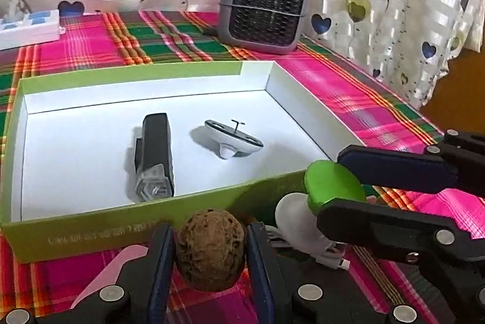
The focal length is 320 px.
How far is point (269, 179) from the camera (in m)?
0.174
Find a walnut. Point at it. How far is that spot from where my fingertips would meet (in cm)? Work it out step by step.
Where the fingertips would meet: pixel (208, 233), depth ≈ 13.1 cm
Walnut: pixel (210, 239), depth ≈ 10.6 cm
Forward = object depth - fingertip depth = 10.6 - 13.1 = -2.5 cm
Right of the fingertips ≈ 0.1 cm
Down from the fingertips ≈ -0.4 cm
Total distance = sqrt(forward^2 + right^2 + down^2) = sqrt((-2.5)^2 + 0.1^2 + (-0.4)^2) = 2.5 cm
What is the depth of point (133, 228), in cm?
15.5
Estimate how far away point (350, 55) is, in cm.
73.3
